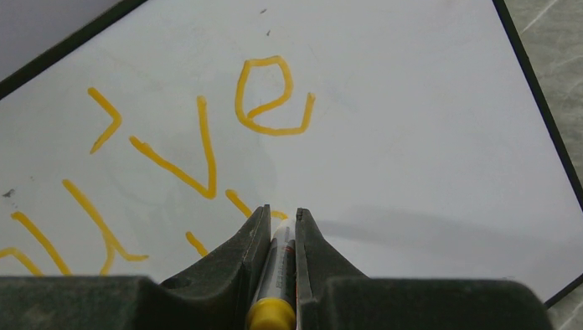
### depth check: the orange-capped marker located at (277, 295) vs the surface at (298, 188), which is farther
The surface at (298, 188).

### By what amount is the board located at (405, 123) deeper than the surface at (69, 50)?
28 mm.

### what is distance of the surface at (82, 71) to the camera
165 mm.

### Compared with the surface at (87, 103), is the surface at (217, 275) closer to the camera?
Yes.

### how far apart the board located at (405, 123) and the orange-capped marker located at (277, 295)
138 mm.

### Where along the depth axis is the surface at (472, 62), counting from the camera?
189 mm.

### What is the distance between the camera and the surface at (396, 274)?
213 mm.

